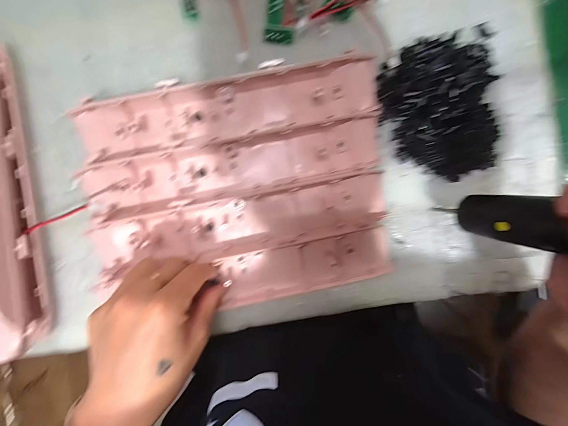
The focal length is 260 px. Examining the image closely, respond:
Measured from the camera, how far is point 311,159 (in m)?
0.252

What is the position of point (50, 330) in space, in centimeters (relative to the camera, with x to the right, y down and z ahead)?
(-22.4, 11.3, 24.7)

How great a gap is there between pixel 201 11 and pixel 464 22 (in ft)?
0.830

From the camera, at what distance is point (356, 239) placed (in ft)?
0.826

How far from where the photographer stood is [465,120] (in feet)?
0.766

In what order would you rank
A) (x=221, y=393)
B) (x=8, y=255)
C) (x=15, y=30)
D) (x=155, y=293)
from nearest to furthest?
(x=155, y=293)
(x=221, y=393)
(x=8, y=255)
(x=15, y=30)

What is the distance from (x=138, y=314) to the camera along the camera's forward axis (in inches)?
6.46

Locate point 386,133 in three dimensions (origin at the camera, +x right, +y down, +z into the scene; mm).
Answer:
(101, -78, 255)

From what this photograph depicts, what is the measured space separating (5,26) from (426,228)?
45.4cm

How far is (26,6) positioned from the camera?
250 millimetres

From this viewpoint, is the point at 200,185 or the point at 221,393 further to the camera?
the point at 200,185

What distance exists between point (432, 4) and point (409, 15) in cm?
2.4

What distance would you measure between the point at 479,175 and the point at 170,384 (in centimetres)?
32.1

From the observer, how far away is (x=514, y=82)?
9.87 inches

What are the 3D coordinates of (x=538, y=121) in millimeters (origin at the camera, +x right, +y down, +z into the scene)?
(254, -92, 257)

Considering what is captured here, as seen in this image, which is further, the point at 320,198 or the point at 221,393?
the point at 320,198

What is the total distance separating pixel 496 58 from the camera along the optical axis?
0.819 feet

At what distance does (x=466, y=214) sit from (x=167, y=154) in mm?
260

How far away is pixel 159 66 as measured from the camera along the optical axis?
251 millimetres

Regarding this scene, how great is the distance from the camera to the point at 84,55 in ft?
0.819

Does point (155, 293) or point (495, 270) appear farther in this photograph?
point (495, 270)

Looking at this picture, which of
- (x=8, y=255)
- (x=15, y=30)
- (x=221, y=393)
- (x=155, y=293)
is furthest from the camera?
(x=15, y=30)

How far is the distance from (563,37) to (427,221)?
234 millimetres
